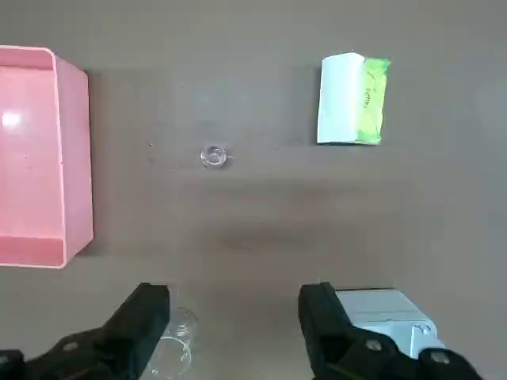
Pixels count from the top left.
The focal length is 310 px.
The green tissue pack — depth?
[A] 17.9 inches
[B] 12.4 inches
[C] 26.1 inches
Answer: [A]
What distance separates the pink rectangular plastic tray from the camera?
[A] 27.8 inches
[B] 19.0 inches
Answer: [B]
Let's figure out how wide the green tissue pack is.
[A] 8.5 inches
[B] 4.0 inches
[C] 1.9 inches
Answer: [B]
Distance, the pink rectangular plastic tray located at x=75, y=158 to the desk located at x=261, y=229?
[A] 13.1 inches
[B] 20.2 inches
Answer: [A]
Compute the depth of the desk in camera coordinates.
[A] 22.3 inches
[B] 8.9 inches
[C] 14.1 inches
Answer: [A]
